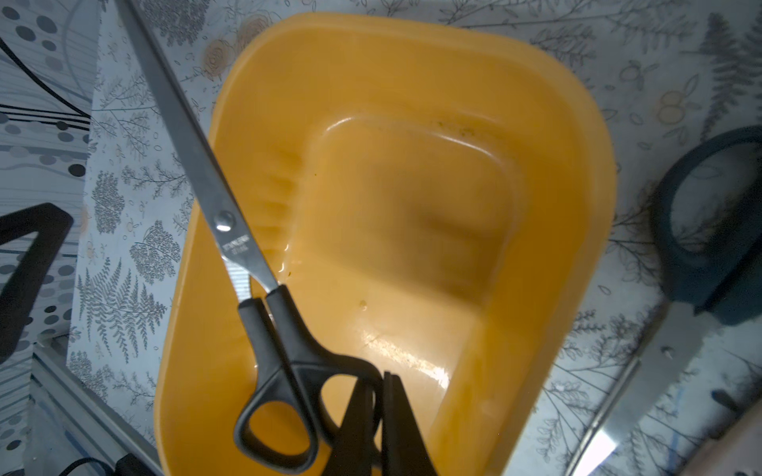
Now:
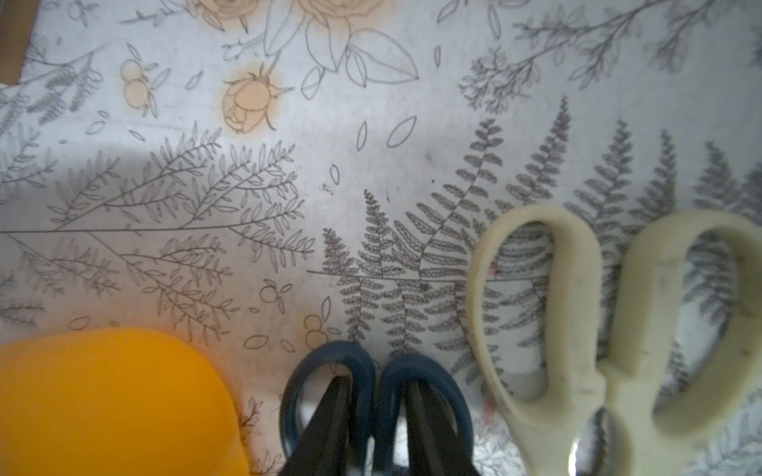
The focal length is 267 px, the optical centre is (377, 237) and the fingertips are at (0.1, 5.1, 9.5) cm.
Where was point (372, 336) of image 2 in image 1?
[739, 111]
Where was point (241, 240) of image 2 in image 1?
[615, 27]
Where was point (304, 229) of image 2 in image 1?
[687, 14]
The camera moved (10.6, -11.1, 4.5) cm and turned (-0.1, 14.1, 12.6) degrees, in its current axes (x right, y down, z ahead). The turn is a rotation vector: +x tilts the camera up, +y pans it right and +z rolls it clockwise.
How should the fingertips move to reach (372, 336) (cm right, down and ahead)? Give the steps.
In image 1: (739, 111)
Lens distortion: small
With the camera's turn undone = (739, 111) rotated by (0.1, -14.1, -12.6) degrees = (572, 85)
Shift in y = 85 - 336 = -251 px
Pixels from centre = 85 - 237 = -152 px
Depth = (focal length * move down - pixels from centre * move ahead) / shift = (267 * (-11.1) - (-152) * 4.5) / (-251) = (-2963.7 - (-684)) / (-251) = -2279.7 / (-251) = 9.1 cm
Right of the camera: about -0.1 cm
Down from the camera: about 3.1 cm
Offset = (right, down, depth) - fingertips = (-0.1, 3.1, 9.1) - (0.1, 5.1, 9.5) = (-0.2, -2.0, -0.4) cm
Would the fingertips close on that exact spot? no
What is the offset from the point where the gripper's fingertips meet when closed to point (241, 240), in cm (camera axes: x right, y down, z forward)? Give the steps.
In image 1: (615, 27)
Lens distortion: small
With the camera's turn undone = (615, 27) rotated by (0.1, -14.1, -12.6) degrees = (476, 22)
Shift in x = 476 - 241 = 235 px
Pixels from centre = 476 - 377 = 99 px
Depth = (focal length * move right - pixels from centre * move ahead) / shift = (267 * 10.6 - 99 * 4.5) / 235 = (2830.2 - 445.5) / 235 = 2384.7 / 235 = 10.1 cm
Right of the camera = (x - centre x) * depth / focal length = (241 - 377) * 10.1 / 267 = -5.1 cm
Down from the camera = (y - centre y) * depth / focal length = (240 - 237) * 10.1 / 267 = 0.1 cm
Offset = (right, down, depth) - fingertips = (-5.1, 0.1, 10.1) - (0.1, 5.1, 9.5) = (-5.2, -5.0, 0.6) cm
Would the fingertips close on that exact spot? no
